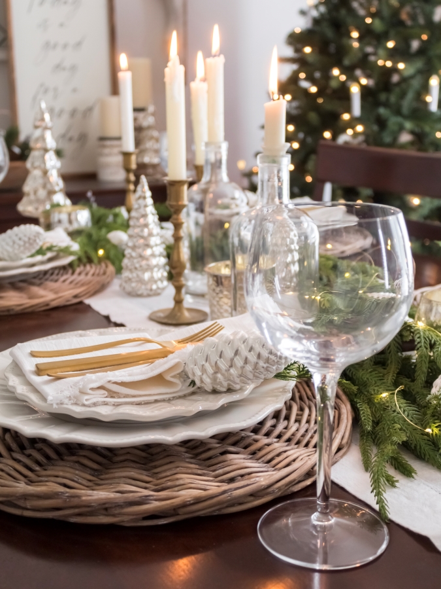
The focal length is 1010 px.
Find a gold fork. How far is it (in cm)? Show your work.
Location: (121, 342)
Edges: (32, 355), (223, 328)
Span in pixels = √((223 − 32)² + (355 − 328)²) = 193 px
Actual span ≈ 18.6 cm
Distance from the camera = focal length × actual span / span in pixels = 1010 × 18.6 / 193 = 97.3 cm
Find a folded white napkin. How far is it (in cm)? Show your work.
Location: (116, 380)
Edges: (28, 380), (255, 329)
Span in pixels = √((255 − 28)² + (380 − 329)²) = 233 px
Actual span ≈ 20.4 cm
Distance from the camera = focal length × actual span / span in pixels = 1010 × 20.4 / 233 = 88.4 cm
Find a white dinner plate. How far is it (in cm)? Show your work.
Location: (128, 409)
Edges: (8, 387), (244, 397)
Span in pixels = √((244 − 8)² + (397 − 387)²) = 236 px
Actual span ≈ 20.0 cm
Distance from the camera = focal length × actual span / span in pixels = 1010 × 20.0 / 236 = 85.6 cm
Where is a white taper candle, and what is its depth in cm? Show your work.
Location: (175, 113)
Edges: (174, 31), (178, 178)
Span in pixels = √((178 − 174)² + (178 − 31)²) = 147 px
Actual span ≈ 17.7 cm
Distance from the camera = focal length × actual span / span in pixels = 1010 × 17.7 / 147 = 121.6 cm
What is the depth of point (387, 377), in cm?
96.6
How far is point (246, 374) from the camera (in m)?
0.861
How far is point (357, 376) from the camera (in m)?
0.975
